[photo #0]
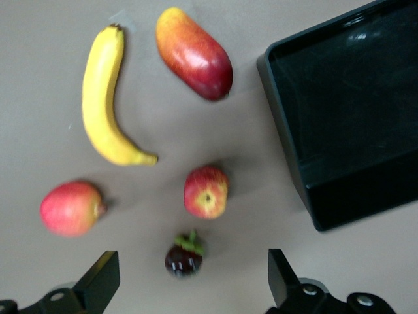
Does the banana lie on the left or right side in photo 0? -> left
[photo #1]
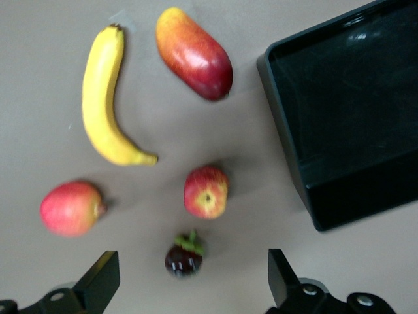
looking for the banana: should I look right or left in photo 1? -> left
